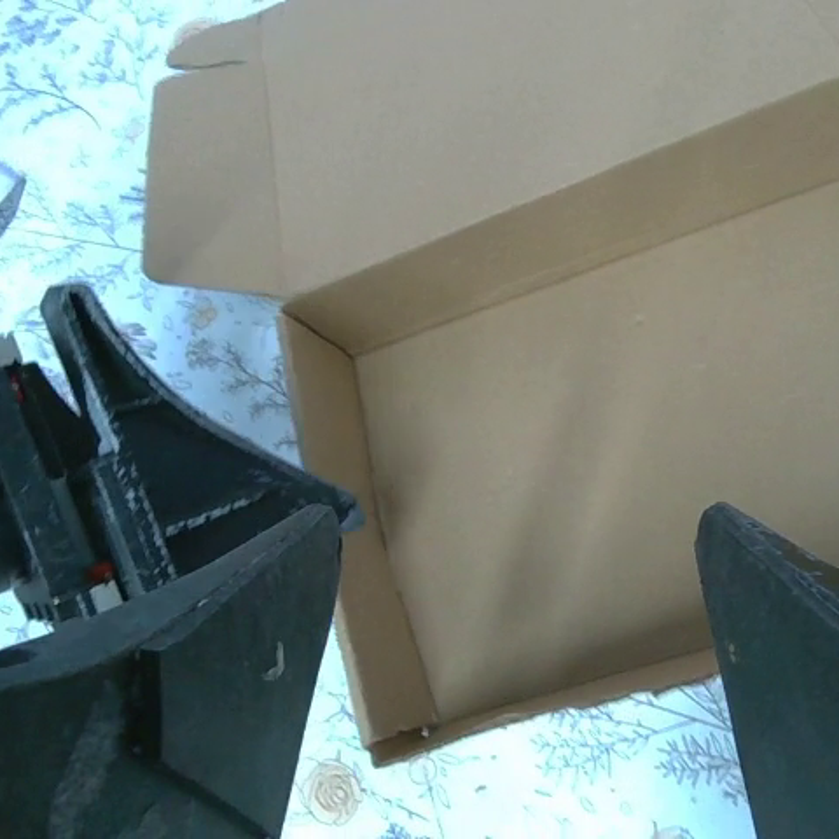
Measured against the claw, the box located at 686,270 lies right.
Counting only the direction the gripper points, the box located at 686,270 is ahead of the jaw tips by 19.8 centimeters.
